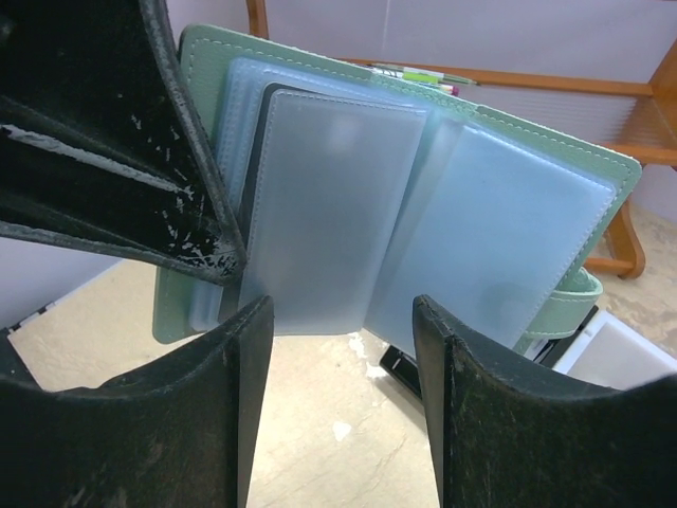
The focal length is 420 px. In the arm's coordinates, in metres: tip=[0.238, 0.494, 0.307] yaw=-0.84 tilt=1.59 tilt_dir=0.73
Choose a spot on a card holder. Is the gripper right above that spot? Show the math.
Card holder: pixel (423, 201)
Going straight down, the gripper lands at: (342, 318)
Error right in the picture ≈ 0.028 m
Error up in the picture ≈ 0.026 m
Picture right, in the arm's axes = (cos(yaw), sin(yaw)) = (cos(-0.84), sin(-0.84)) = (0.667, -0.745)
Picture up, in the arm's axes = (-sin(yaw), cos(yaw)) = (0.745, 0.667)
Move = error right × picture right + error up × picture up = 0.028 × (0.667, -0.745) + 0.026 × (0.745, 0.667) = (0.038, -0.004) m
Target = tip + move = (0.238, 0.494) + (0.038, -0.004) = (0.276, 0.490) m
Distance to move = √(0.038² + (-0.004)²) = 0.038 m
Lined up (within 0.02 m)? 0.038 ≥ 0.02, so no
